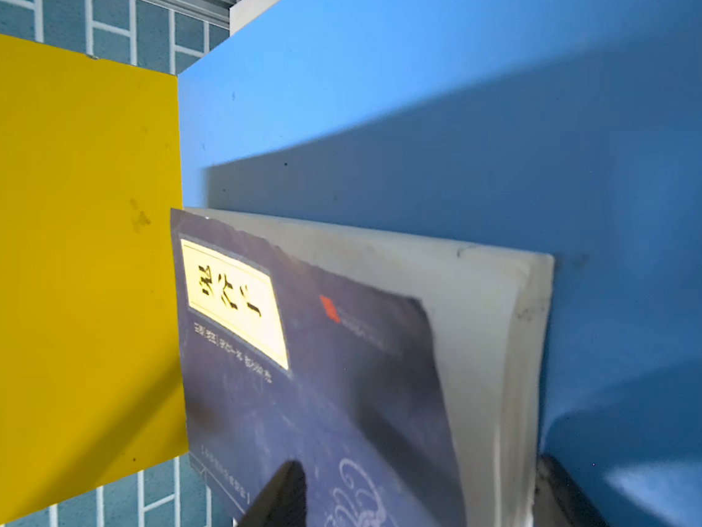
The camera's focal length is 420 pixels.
Carrying the thin navy book @ (305,349) to the blue board @ (651,66) means a horizontal move to the right in the frame.
The blue board @ (651,66) is the target; the vertical direction the thin navy book @ (305,349) needs to travel in the image is up.
the depth move for the blue board @ (651,66) to reach the thin navy book @ (305,349), relative to the camera, is farther
